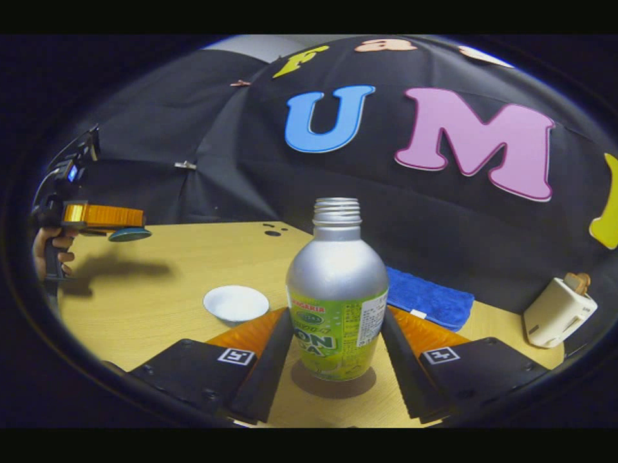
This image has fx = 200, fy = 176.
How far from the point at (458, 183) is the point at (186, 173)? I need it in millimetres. 887 millimetres.
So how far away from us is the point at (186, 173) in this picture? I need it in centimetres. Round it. 62 centimetres.
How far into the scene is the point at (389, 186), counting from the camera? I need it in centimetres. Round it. 43 centimetres.
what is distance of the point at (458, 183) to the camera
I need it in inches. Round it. 12 inches.
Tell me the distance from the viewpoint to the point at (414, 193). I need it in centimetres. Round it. 39 centimetres.
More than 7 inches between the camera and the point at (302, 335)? No.
